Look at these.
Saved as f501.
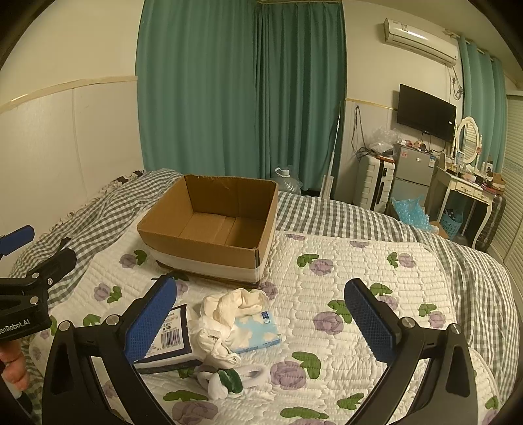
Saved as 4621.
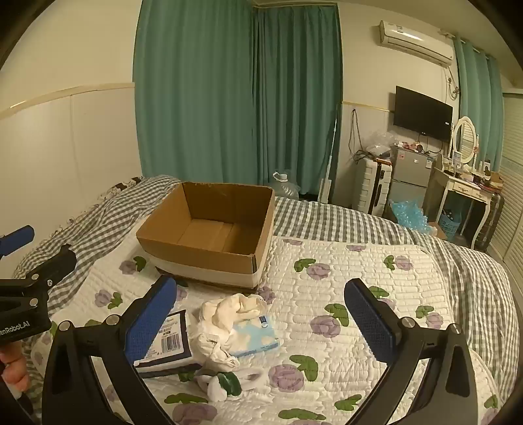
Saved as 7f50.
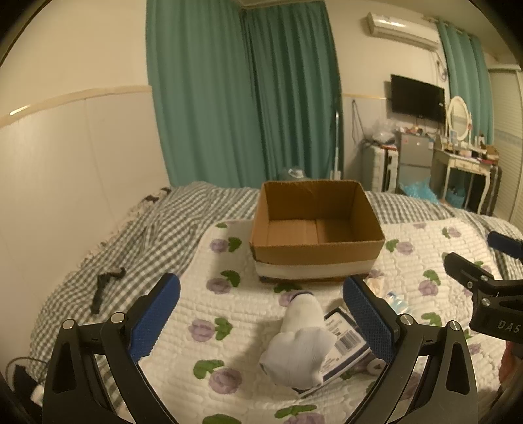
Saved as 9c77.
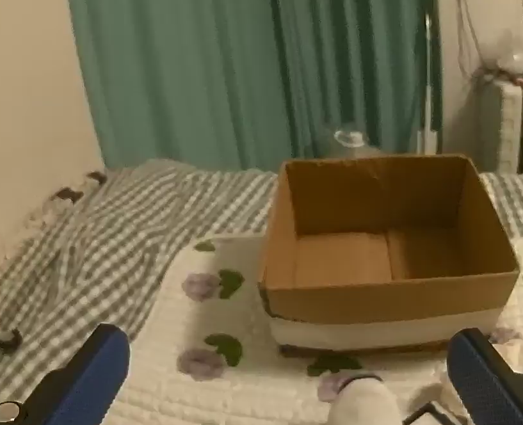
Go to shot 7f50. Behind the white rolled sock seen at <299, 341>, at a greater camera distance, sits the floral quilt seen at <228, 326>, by 10.6 centimetres.
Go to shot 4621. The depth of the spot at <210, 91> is 121.6 centimetres.
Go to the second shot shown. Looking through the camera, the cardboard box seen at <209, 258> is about 28.7 centimetres away.
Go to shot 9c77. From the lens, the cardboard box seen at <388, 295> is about 28.6 centimetres away.
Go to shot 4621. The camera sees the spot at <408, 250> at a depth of 36.7 centimetres.
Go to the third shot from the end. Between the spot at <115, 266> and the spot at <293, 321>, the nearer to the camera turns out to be the spot at <293, 321>.
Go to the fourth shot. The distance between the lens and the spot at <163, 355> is 37.0 centimetres.
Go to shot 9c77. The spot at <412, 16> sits 188.5 centimetres from the camera.
